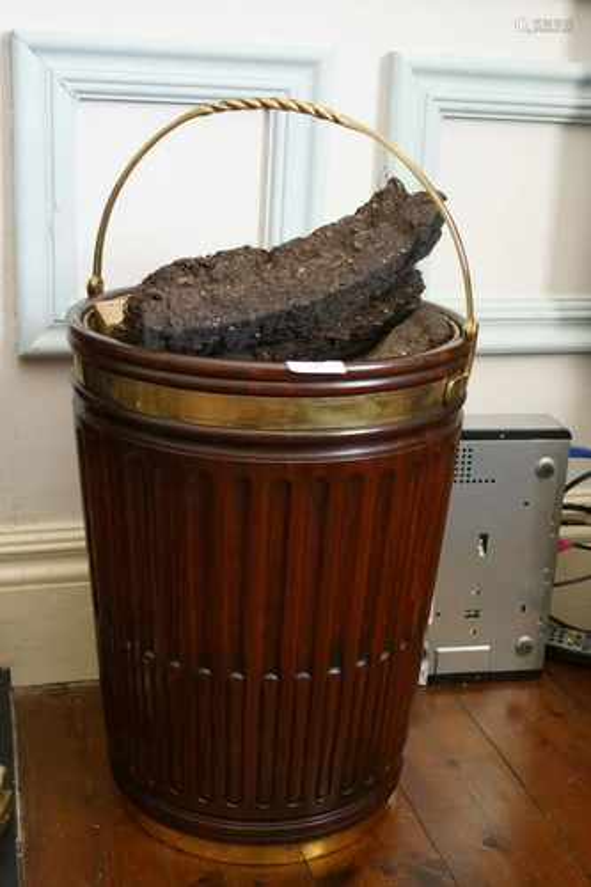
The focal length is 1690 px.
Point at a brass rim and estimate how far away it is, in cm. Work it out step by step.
Pixel: (270, 407)
Edge pixels: (78, 382), (458, 400)
Apparent size = sqrt((458 - 78)^2 + (400 - 382)^2) = 380 px
True size: about 30.7 cm
Depth = focal length * true size / apparent size = 1690 * 30.7 / 380 = 136.5 cm
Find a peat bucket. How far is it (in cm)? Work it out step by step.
Pixel: (261, 572)
Edge pixels: (251, 859), (277, 103)
Apparent size = sqrt((277 - 251)^2 + (859 - 103)^2) = 756 px
True size: about 64.1 cm
Depth = focal length * true size / apparent size = 1690 * 64.1 / 756 = 143.3 cm
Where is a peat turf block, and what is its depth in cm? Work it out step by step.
Pixel: (291, 290)
Edge pixels: (114, 336), (437, 240)
Apparent size = sqrt((437 - 114)^2 + (336 - 240)^2) = 337 px
True size: about 28.6 cm
Depth = focal length * true size / apparent size = 1690 * 28.6 / 337 = 143.4 cm
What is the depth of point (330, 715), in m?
1.477
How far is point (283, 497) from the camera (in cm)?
137.1
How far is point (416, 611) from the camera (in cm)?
149.9
